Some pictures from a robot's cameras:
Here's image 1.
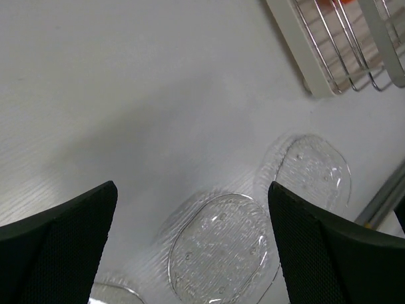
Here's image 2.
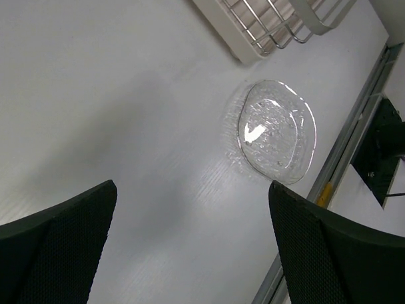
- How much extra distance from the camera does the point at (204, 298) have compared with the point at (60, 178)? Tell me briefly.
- By about 55 millimeters.
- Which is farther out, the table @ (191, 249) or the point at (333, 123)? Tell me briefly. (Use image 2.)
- The point at (333, 123) is more distant.
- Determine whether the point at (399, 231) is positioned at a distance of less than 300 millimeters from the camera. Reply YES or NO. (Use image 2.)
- NO
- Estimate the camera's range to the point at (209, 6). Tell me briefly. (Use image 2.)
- The point at (209, 6) sits about 321 millimeters away.
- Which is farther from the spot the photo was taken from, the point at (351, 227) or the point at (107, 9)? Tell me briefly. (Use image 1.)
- The point at (107, 9) is more distant.
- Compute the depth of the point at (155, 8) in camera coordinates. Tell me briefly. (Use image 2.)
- Looks like 322 millimeters.
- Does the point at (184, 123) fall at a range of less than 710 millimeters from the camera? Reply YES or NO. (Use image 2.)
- YES
